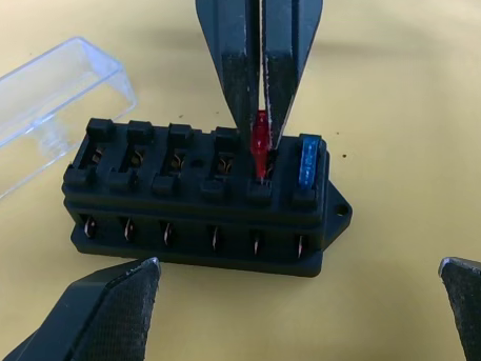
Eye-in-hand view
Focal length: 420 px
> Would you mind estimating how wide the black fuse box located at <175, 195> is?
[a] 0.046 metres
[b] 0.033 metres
a
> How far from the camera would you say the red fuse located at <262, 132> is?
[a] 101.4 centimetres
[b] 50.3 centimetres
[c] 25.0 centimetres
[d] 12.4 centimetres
d
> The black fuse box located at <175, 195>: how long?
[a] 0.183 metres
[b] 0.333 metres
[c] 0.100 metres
c
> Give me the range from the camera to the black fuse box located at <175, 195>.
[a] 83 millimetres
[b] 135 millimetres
b
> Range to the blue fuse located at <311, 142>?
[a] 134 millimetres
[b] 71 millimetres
a
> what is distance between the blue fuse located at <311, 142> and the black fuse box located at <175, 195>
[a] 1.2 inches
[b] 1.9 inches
b
